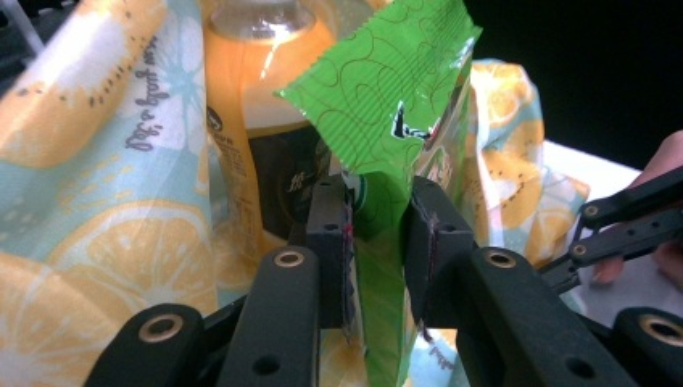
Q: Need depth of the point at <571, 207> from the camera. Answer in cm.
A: Approx. 18.5 cm.
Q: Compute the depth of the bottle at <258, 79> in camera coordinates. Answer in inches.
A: Approx. 4.3 in.
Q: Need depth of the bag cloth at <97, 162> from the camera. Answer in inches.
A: Approx. 3.0 in.
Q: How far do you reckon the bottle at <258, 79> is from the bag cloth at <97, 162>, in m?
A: Approx. 0.053 m.
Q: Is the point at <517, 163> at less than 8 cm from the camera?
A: No.
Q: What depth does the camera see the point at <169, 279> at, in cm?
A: Approx. 8.9 cm.
